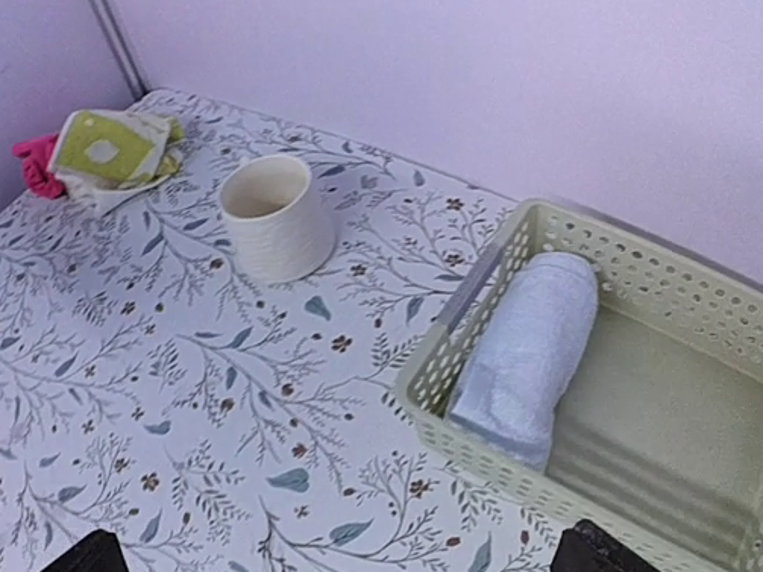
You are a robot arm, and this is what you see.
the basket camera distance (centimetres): 34
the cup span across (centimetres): 9
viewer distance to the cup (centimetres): 44
